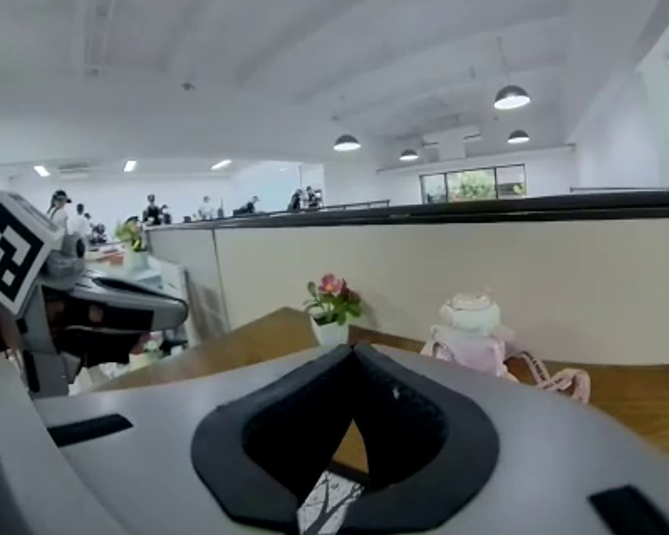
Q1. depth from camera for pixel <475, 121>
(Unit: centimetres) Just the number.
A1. 436.1

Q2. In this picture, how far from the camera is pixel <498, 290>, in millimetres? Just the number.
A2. 393

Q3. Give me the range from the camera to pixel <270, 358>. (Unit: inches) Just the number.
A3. 21.4

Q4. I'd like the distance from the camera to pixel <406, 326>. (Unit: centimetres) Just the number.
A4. 54.2

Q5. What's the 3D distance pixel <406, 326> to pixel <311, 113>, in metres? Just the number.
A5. 5.198

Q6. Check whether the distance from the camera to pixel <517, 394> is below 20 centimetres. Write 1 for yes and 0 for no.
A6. 1

